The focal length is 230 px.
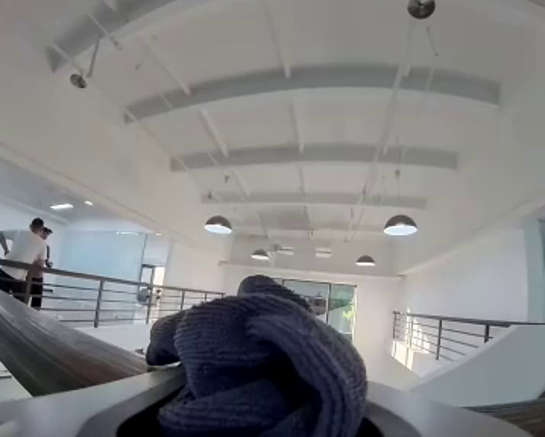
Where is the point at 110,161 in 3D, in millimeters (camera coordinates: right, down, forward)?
(-2141, -846, 2691)

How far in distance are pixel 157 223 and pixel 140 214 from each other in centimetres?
40.7

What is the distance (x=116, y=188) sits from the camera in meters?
2.83

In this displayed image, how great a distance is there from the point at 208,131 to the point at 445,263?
4.03 metres

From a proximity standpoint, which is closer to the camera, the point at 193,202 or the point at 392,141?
the point at 392,141

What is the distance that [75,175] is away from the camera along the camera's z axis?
87.10 inches

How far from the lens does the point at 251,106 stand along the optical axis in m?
2.67

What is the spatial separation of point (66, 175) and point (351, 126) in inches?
134.36

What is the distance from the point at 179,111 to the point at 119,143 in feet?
3.40

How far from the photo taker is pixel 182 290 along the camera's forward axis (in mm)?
4288

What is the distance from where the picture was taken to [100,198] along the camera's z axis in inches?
101.65

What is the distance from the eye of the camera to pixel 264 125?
2.96 meters

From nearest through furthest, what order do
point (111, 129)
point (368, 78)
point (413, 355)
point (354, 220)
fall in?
point (368, 78) < point (111, 129) < point (413, 355) < point (354, 220)

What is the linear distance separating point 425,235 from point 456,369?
3.42 meters

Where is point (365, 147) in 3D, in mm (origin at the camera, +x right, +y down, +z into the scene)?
(1252, -983, 3060)

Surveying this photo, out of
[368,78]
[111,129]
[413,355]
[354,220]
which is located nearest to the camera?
[368,78]

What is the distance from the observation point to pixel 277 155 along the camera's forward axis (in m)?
3.35

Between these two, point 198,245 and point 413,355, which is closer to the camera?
point 413,355

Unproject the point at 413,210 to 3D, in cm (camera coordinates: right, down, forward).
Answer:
(259.9, -22.9, 396.3)

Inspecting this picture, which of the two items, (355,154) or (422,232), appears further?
(422,232)

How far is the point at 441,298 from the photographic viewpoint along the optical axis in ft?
10.20

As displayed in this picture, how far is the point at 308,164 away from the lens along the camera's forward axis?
10.761 feet

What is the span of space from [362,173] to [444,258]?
1889mm
